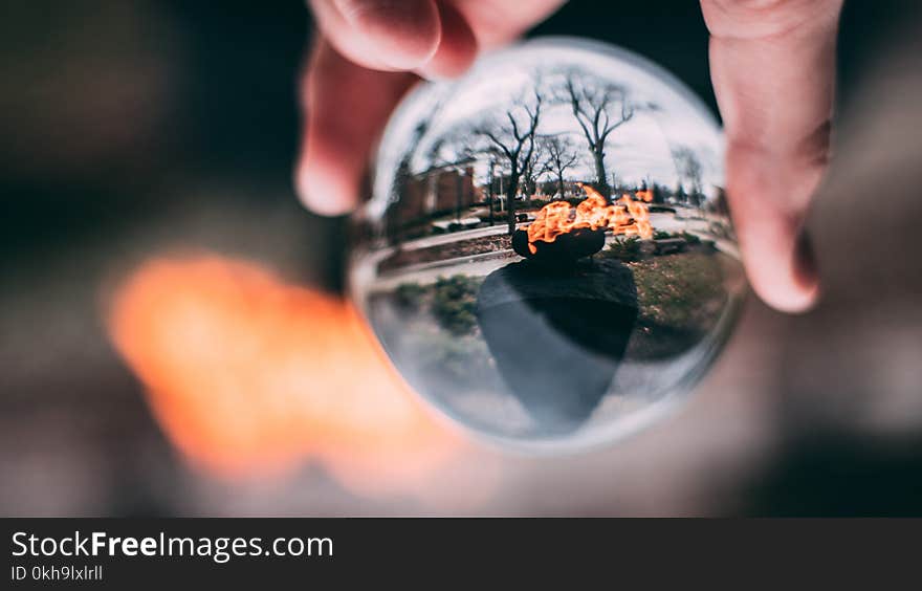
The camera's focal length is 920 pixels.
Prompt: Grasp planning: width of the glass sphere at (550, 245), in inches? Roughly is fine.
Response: 3in

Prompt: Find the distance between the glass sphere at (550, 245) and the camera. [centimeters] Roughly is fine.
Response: 17cm

